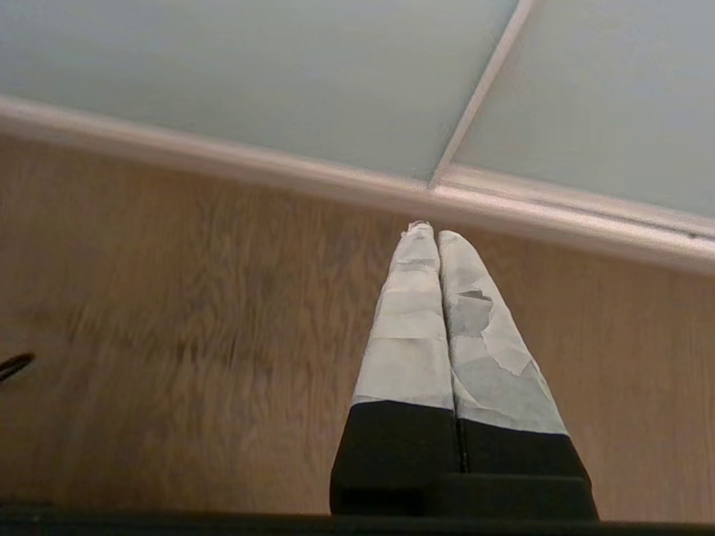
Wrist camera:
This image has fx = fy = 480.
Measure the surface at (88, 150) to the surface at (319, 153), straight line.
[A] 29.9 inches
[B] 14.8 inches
[B]
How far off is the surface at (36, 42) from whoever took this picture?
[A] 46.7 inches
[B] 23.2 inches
[B]
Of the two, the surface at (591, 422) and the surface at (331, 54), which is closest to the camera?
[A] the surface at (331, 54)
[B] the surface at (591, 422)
[A]
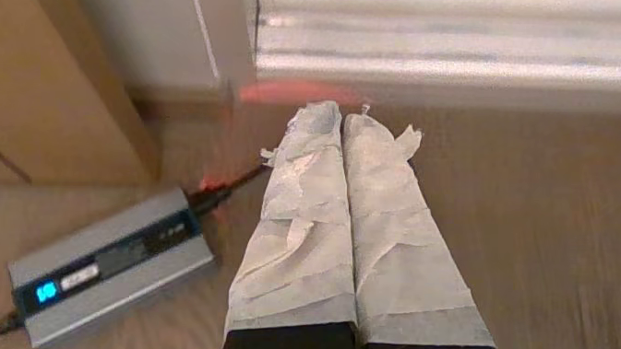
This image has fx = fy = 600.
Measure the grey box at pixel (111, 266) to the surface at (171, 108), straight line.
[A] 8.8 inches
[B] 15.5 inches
[A]
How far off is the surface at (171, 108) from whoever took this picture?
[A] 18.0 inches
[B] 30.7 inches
[B]
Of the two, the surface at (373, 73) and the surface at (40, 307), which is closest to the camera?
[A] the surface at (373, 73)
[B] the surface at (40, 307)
[B]
